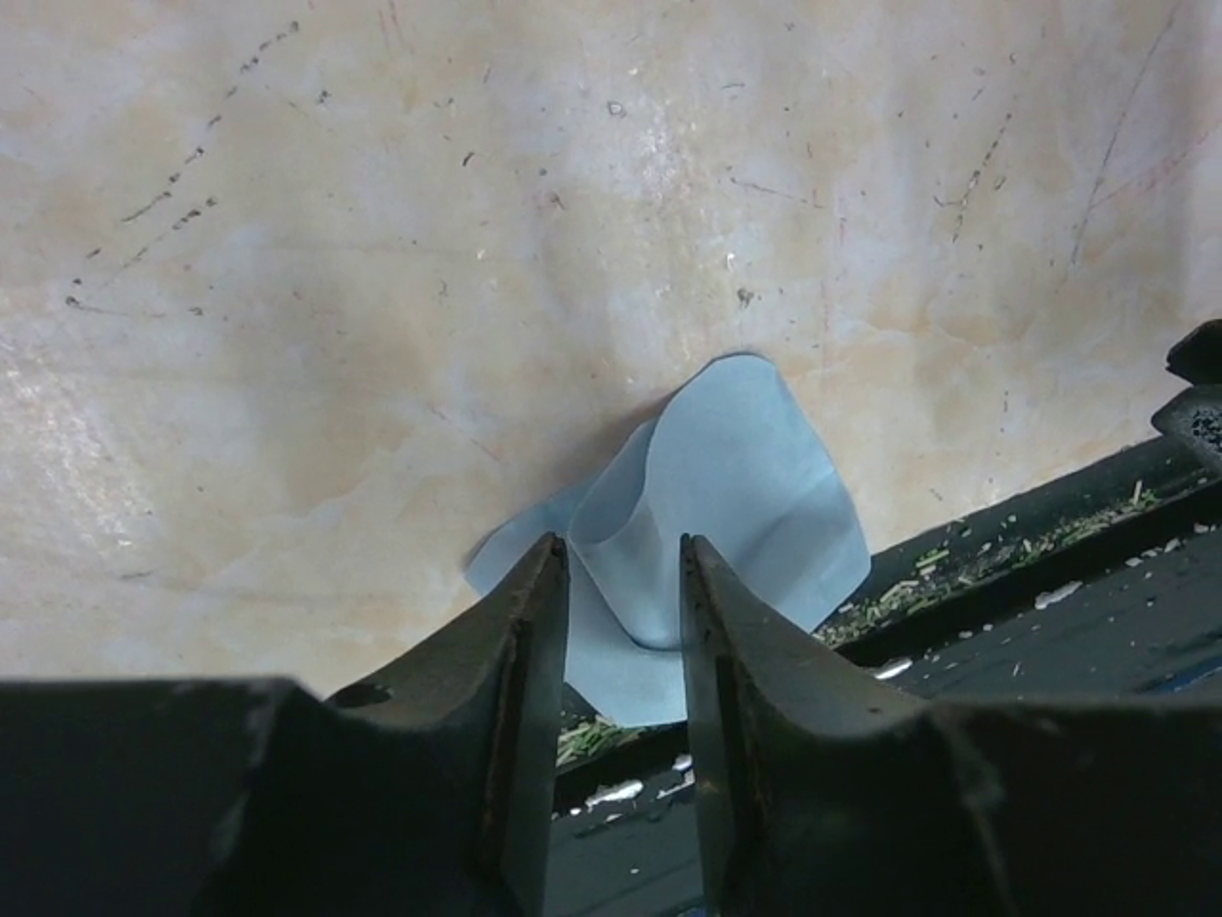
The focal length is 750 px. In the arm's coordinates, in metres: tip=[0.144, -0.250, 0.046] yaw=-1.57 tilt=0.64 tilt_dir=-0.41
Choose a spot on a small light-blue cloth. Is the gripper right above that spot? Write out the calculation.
Small light-blue cloth: at (732, 467)
Going straight down, the gripper lands at: (607, 529)
Gap right in the image ≈ 0.037 m
Gap up in the image ≈ 0.005 m
Image right, in the arm's axes = (cos(yaw), sin(yaw)) = (cos(-1.57), sin(-1.57)) = (0.001, -1.000)
Image up, in the arm's axes = (-sin(yaw), cos(yaw)) = (1.000, 0.001)
Move = gap right × image right + gap up × image up = 0.037 × (0.001, -1.000) + 0.005 × (1.000, 0.001) = (0.005, -0.037) m
New position = tip + move = (0.144, -0.250) + (0.005, -0.037) = (0.149, -0.287) m
Length of the move = √(0.005² + (-0.037)²) = 0.037 m
Lined up (within 0.02 m)? 0.037 ≥ 0.02, so no
